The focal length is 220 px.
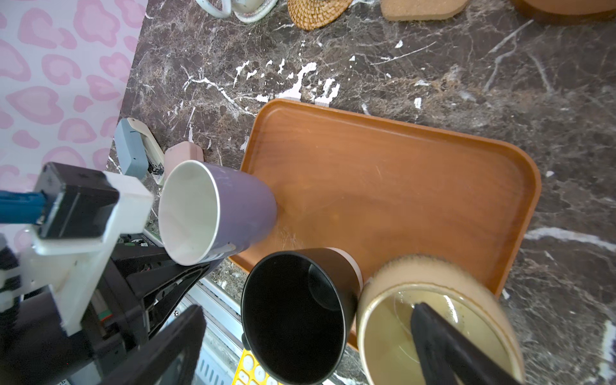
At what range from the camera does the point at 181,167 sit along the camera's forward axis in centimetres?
19.9

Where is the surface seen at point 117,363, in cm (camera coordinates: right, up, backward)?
(-12.4, -10.4, -14.0)

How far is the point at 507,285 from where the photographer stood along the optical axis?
0.18 m

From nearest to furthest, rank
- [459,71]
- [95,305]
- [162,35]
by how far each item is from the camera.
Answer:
1. [95,305]
2. [459,71]
3. [162,35]

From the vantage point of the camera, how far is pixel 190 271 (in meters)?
0.21

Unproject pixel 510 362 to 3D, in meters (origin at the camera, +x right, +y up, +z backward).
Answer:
(0.106, -0.084, -0.113)

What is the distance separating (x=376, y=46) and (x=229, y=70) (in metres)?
0.24

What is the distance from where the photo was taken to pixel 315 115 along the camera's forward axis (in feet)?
0.91

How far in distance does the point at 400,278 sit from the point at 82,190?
190mm

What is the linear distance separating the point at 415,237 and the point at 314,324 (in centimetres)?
13.1

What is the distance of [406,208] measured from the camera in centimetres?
22.1

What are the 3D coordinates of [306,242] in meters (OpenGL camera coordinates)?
(-0.002, -0.058, -0.268)

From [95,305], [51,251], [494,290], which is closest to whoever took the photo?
[51,251]

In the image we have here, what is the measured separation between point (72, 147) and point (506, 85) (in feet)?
2.66

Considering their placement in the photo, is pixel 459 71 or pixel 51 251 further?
pixel 459 71

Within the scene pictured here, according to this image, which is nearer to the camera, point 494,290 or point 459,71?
point 494,290

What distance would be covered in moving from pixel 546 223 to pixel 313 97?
10.14 inches

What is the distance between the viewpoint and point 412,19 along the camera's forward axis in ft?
0.77

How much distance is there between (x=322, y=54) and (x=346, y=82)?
0.179ft

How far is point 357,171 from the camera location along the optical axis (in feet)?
0.81

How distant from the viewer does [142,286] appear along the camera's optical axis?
16.4 cm

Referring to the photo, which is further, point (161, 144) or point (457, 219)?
point (161, 144)

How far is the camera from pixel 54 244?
11.2 cm
